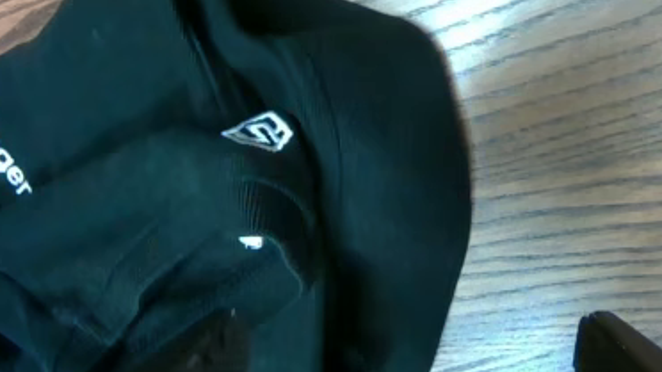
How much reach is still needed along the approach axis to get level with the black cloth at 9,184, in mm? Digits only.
134
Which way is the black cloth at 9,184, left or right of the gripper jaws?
left
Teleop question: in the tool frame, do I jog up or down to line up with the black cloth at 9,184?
down
